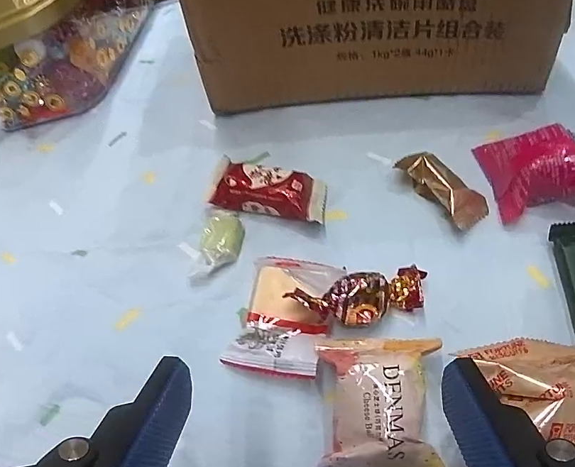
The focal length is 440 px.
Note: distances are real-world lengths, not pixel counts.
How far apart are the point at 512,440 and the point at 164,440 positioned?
7.8cm

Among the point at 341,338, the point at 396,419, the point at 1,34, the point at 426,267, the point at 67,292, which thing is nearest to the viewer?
the point at 396,419

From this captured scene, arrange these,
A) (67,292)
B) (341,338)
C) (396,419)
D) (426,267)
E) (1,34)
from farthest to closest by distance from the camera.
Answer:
(1,34)
(67,292)
(426,267)
(341,338)
(396,419)

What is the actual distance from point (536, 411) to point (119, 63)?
1.258ft

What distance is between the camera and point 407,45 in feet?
0.774

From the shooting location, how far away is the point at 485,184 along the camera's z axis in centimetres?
22.5

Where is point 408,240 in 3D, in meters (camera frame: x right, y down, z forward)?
(0.060, 0.004, 0.211)

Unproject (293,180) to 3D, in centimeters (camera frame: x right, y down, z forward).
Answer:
(0.3, -2.7, 22.1)

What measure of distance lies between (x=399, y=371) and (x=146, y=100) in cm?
26.6

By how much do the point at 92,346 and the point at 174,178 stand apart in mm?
110

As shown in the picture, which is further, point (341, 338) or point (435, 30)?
point (435, 30)

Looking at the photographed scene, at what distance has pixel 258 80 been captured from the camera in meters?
0.258

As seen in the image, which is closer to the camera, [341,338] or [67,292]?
[341,338]

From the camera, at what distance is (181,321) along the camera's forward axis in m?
0.203

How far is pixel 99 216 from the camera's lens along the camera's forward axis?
24.9 centimetres

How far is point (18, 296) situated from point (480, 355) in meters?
0.249

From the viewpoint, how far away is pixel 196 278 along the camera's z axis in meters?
0.215

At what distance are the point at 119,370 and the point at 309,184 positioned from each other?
0.136m

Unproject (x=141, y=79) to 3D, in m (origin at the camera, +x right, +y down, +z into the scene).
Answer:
(-0.120, -0.126, 0.328)

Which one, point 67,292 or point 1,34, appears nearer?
point 67,292

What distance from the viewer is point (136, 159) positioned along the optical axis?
273mm

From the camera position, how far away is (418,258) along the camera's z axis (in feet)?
0.671

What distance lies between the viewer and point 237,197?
8.90 inches
